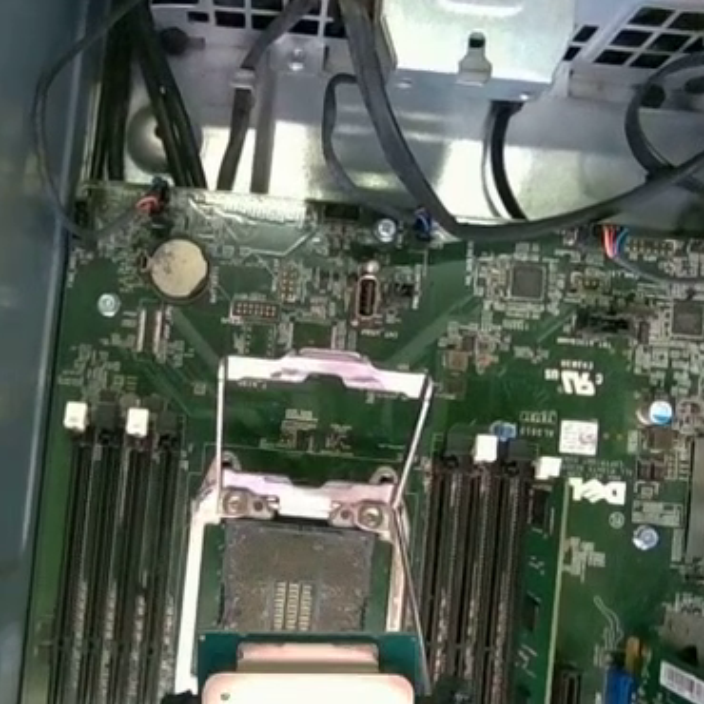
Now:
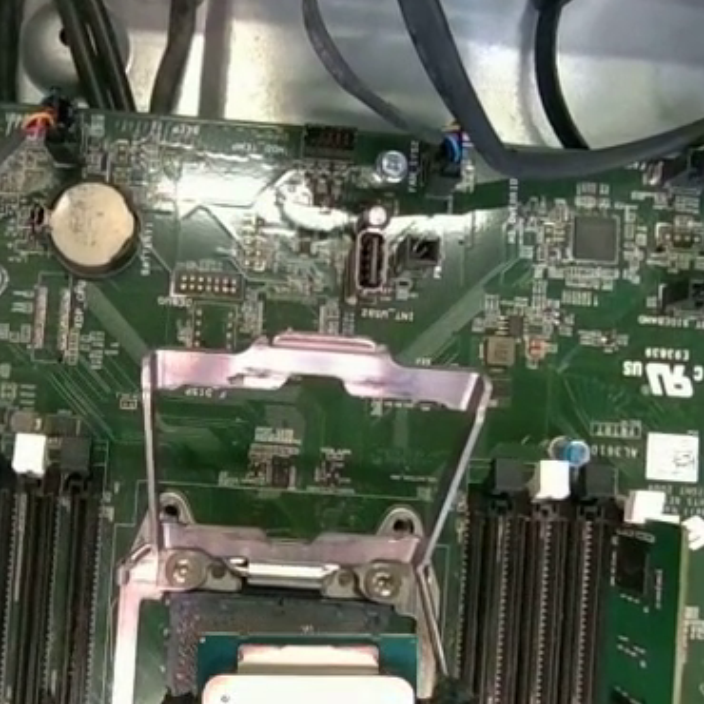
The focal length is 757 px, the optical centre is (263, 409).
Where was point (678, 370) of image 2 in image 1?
[584, 376]
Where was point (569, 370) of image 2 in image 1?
[507, 374]
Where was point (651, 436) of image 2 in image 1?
[564, 422]
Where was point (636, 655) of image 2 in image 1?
[538, 567]
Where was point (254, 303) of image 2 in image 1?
[287, 323]
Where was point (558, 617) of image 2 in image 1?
[492, 545]
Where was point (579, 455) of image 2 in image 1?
[508, 433]
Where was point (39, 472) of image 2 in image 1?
[142, 435]
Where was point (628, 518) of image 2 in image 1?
[537, 475]
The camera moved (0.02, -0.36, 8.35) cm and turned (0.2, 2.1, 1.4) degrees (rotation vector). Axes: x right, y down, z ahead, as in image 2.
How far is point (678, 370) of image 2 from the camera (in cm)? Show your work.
In image 1: (584, 376)
Lens distortion: small
Corrected for the turn = (584, 376) rotated by (-0.2, -2.1, -1.4) degrees = (551, 372)
Disparity in x = 551 − 678 = -127 px
Pixels from centre = 551 − 263 = 288 px
Depth = (focal length × move right − pixels from centre × move ahead) ÷ disparity = (757 × 0.02 − 288 × 8.35) ÷ (-127) = (15.14 − 2404.8) ÷ (-127) = -2389.66 ÷ (-127) = 18.8 cm
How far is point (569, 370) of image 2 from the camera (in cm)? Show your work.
In image 1: (507, 374)
Lens distortion: small
Corrected for the turn = (507, 374) rotated by (-0.2, -2.1, -1.4) degrees = (476, 371)
Disparity in x = 476 − 569 = -93 px
Pixels from centre = 476 − 263 = 213 px
Depth = (focal length × move right − pixels from centre × move ahead) ÷ disparity = (757 × 0.02 − 213 × 8.35) ÷ (-93) = (15.14 − 1778.55) ÷ (-93) = -1763.41 ÷ (-93) = 19.0 cm
